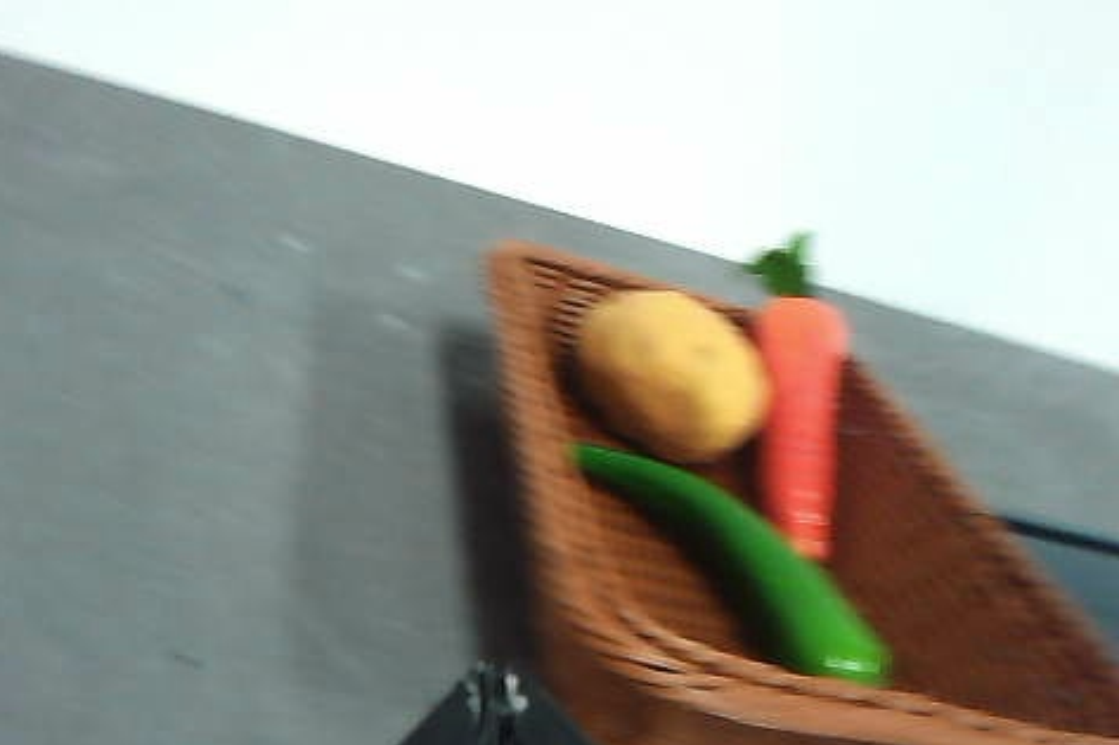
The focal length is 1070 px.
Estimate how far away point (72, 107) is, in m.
0.602
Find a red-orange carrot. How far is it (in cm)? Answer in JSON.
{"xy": [805, 405], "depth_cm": 45.3}
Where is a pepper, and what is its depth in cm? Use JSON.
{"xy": [736, 554], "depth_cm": 37.4}
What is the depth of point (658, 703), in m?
0.262
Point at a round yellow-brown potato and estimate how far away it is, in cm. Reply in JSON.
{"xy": [670, 370], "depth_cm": 43.1}
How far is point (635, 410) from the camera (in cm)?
44.3
